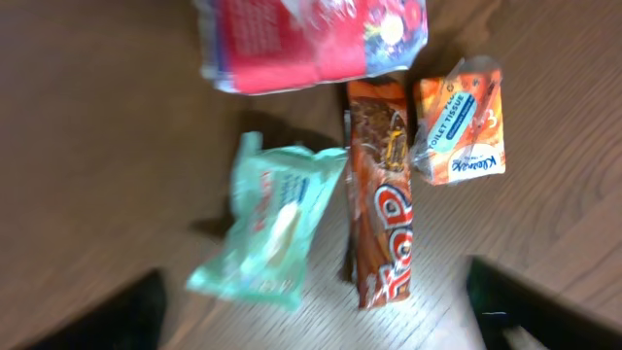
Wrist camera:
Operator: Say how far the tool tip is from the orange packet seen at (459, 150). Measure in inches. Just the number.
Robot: 6.5
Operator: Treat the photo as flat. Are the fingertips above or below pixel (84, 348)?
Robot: Above
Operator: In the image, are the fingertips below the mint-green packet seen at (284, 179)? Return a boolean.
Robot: True
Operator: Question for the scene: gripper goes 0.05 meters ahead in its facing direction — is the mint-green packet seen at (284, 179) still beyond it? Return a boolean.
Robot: True
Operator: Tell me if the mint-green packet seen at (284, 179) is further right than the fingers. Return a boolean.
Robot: False
